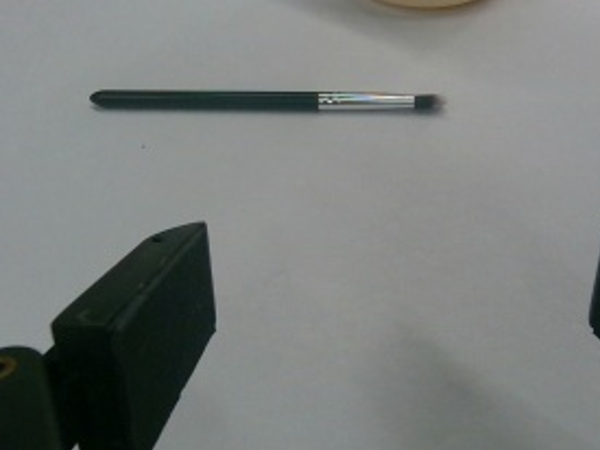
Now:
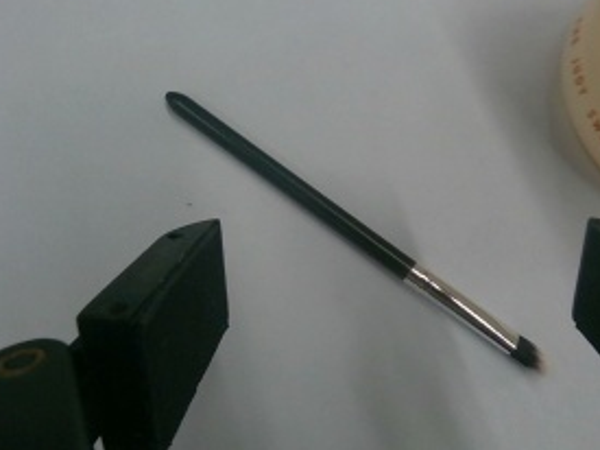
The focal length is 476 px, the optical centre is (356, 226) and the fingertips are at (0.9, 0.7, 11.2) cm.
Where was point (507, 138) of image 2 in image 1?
[335, 20]
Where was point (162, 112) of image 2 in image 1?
[91, 110]
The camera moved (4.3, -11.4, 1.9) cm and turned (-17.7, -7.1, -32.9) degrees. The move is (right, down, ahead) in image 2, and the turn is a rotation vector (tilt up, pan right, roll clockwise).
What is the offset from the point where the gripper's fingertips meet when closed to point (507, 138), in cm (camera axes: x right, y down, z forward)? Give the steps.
Match in image 1: (335, 20)
Lens distortion: small
With the camera's turn undone = (335, 20) rotated by (17.7, 7.1, 32.9) degrees = (583, -139)
Disparity in y = -139 − 138 = -277 px
Pixels from centre = -139 − 226 = -365 px
Depth = (focal length × move down − pixels from centre × move ahead) / disparity = (476 × (-11.4) − (-365) × 1.9) / (-277) = (-5426.4 − (-693.5)) / (-277) = -4732.9 / (-277) = 17.1 cm
Right of the camera = (x − centre x) × depth / focal length = (507 − 356) × 17.1 / 476 = 5.4 cm
Down from the camera = (y − centre y) × depth / focal length = (138 − 226) × 17.1 / 476 = -3.2 cm
From the fingertips = (right, down, depth) − fingertips = (5.4, -3.2, 17.1) − (0.9, 0.7, 11.2) = (4.5, -3.9, 5.9) cm
If I closed now, would that point be between the fingertips? no
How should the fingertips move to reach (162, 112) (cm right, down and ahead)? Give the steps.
Match in image 1: (91, 110)
Lens distortion: small
With the camera's turn undone = (91, 110) rotated by (17.7, 7.1, 32.9) degrees = (282, -179)
Disparity in y = -179 − 112 = -291 px
Pixels from centre = -179 − 226 = -405 px
Depth = (focal length × move down − pixels from centre × move ahead) / disparity = (476 × (-11.4) − (-405) × 1.9) / (-291) = (-5426.4 − (-769.5)) / (-291) = -4656.9 / (-291) = 16.0 cm
Right of the camera = (x − centre x) × depth / focal length = (162 − 356) × 16.0 / 476 = -6.5 cm
Down from the camera = (y − centre y) × depth / focal length = (112 − 226) × 16.0 / 476 = -3.8 cm
From the fingertips = (right, down, depth) − fingertips = (-6.5, -3.8, 16.0) − (0.9, 0.7, 11.2) = (-7.4, -4.5, 4.8) cm
If I closed now, would that point be between the fingertips? no
